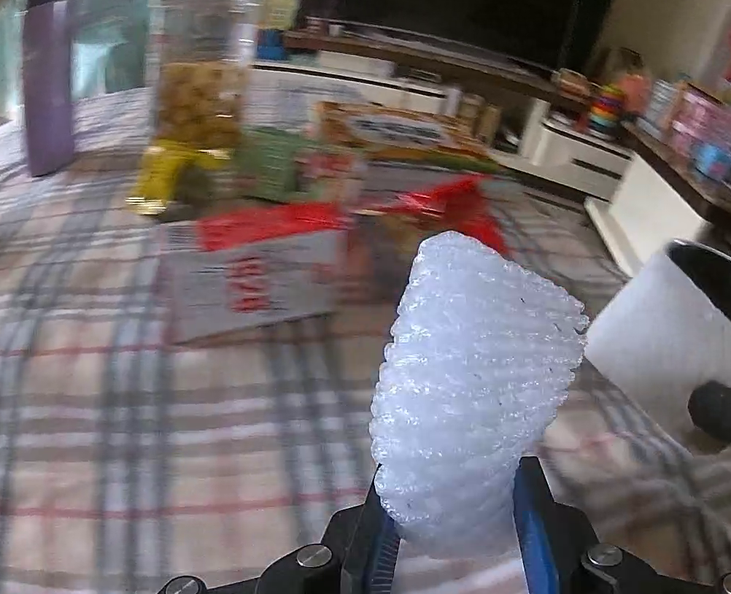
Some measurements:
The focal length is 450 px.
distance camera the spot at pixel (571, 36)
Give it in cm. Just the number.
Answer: 145.6
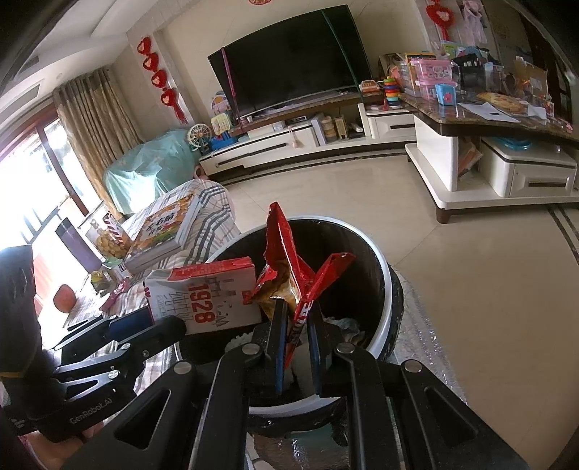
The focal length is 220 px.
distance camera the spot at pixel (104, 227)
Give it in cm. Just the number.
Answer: 39.4
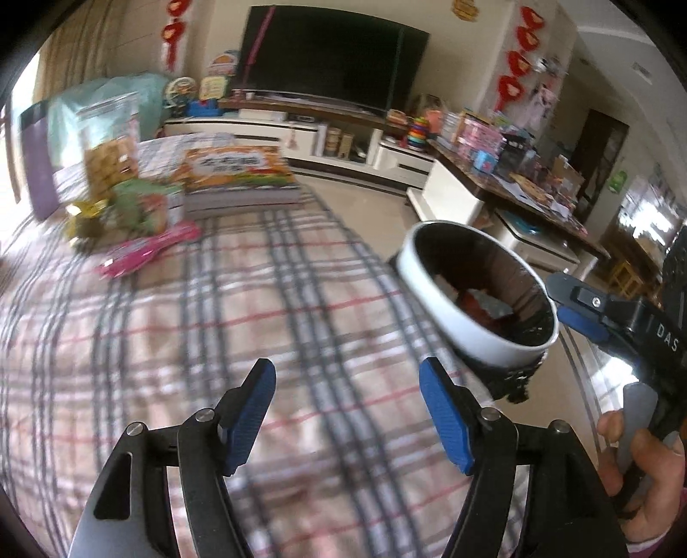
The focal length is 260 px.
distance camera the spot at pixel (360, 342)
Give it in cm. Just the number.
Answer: 19.0
